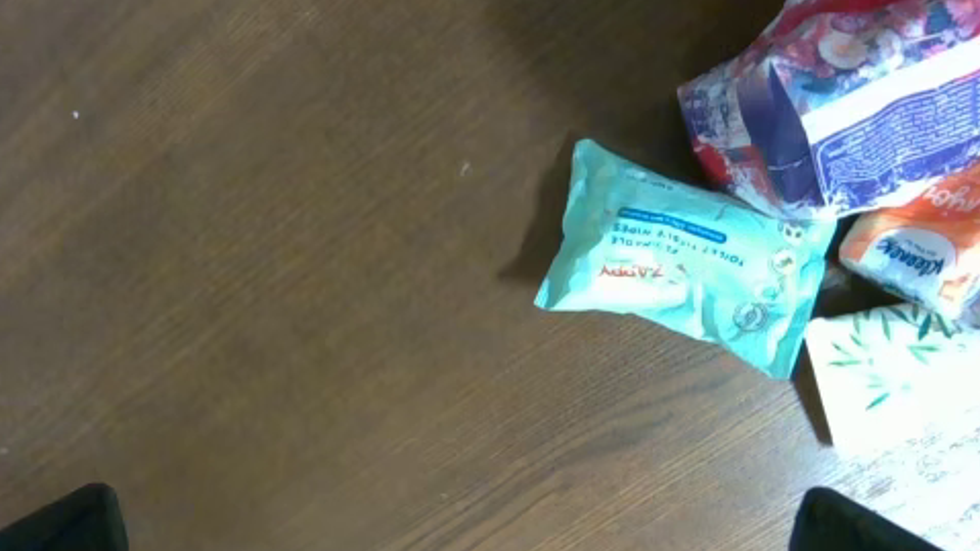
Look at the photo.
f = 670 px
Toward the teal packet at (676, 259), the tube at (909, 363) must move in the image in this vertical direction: up.
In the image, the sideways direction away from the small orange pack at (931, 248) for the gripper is left.
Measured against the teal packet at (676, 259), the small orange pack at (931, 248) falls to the right in the image.
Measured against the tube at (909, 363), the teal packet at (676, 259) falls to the left in the image.
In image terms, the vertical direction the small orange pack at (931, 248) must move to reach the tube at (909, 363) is down.
